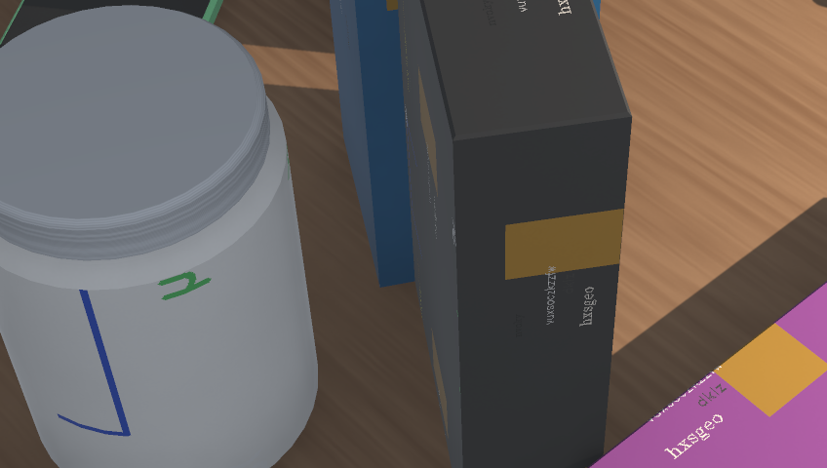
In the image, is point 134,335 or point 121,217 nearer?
point 121,217

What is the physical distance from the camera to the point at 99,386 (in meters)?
0.43

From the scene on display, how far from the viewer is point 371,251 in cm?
53.9

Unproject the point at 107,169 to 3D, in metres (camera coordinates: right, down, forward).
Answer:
(-0.074, -0.016, 0.396)

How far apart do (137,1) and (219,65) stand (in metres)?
0.21

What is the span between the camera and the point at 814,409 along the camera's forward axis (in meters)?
0.45

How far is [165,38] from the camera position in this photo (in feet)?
1.40

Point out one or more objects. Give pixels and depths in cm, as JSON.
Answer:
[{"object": "jar", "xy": [150, 245], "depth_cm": 39.3}]

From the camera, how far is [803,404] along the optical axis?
450 mm

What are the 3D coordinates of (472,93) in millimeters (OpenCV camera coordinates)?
(13, -30, 354)

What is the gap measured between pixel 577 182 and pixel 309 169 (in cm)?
21.7

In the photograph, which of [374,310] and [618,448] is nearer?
[618,448]

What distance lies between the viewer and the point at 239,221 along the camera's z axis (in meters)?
0.41

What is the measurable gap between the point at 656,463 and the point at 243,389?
0.11 metres

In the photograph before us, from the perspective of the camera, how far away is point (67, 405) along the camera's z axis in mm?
441

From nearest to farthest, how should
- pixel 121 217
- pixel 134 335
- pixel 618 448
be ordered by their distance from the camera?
pixel 121 217 < pixel 134 335 < pixel 618 448

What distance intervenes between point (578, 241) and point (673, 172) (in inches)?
7.48

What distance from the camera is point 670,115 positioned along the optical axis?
576 mm
